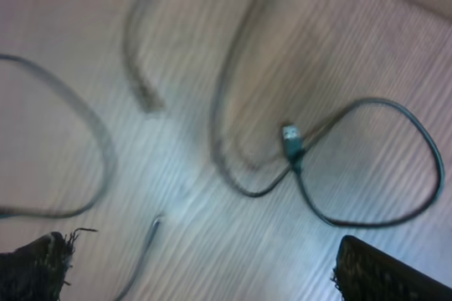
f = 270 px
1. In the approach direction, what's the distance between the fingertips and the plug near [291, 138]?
Roughly 18.3 cm
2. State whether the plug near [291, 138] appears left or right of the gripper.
Right
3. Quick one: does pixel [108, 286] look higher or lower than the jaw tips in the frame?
Lower
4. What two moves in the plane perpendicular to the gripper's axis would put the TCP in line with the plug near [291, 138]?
Right 8.5 cm, down 3.3 cm
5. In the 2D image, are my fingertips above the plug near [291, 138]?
No
